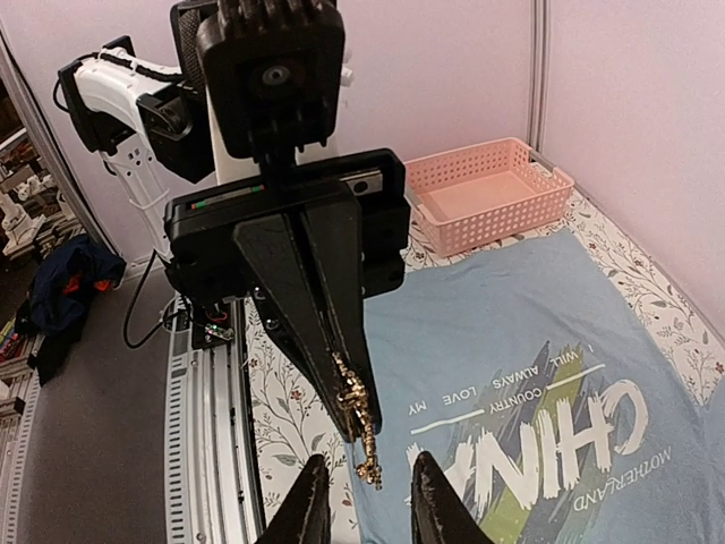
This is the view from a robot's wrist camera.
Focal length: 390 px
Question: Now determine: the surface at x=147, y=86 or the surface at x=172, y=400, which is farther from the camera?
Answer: the surface at x=172, y=400

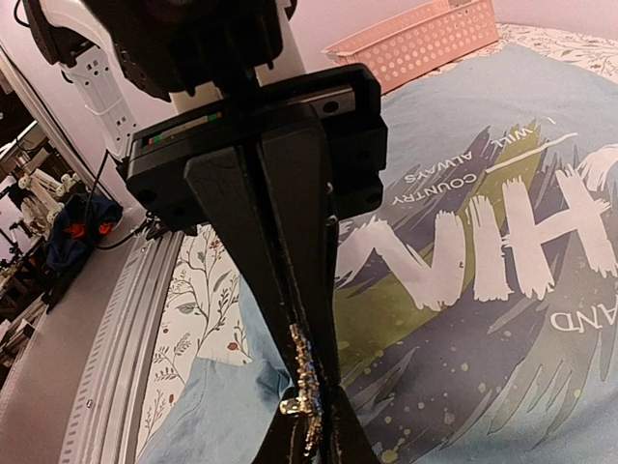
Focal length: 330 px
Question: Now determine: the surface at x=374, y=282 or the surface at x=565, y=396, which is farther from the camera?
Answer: the surface at x=374, y=282

